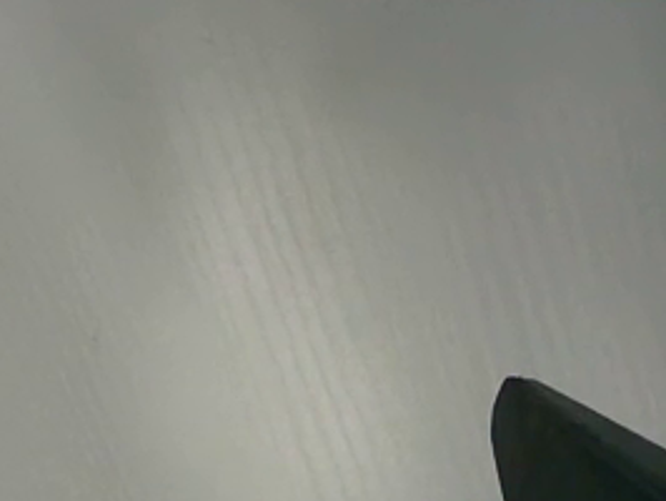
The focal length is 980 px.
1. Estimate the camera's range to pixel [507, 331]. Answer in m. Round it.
0.23m
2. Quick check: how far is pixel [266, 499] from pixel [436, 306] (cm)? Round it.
7cm
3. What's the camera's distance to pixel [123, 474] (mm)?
268mm
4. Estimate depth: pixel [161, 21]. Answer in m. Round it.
0.22m
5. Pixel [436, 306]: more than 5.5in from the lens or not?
yes
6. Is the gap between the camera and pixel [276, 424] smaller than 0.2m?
no
